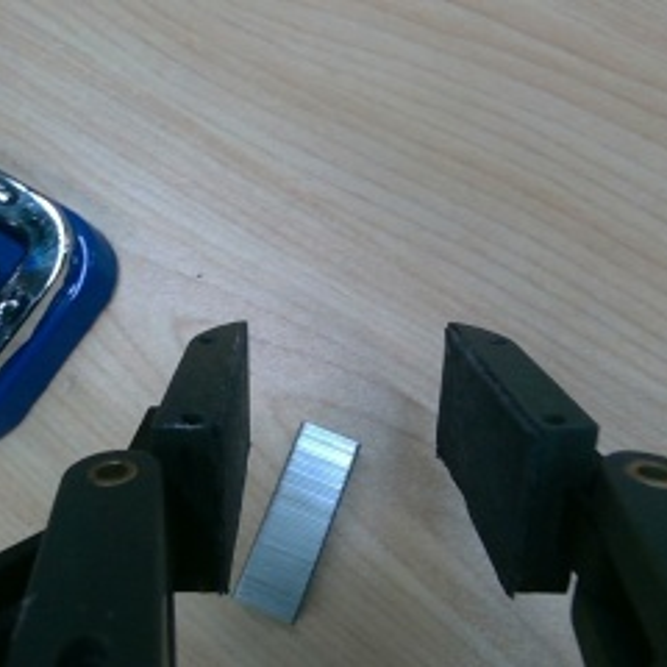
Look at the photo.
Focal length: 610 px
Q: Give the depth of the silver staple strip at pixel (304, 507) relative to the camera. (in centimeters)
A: 11.5
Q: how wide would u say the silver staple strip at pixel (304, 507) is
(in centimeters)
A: 1.2
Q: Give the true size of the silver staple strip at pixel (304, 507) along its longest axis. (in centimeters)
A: 3.4
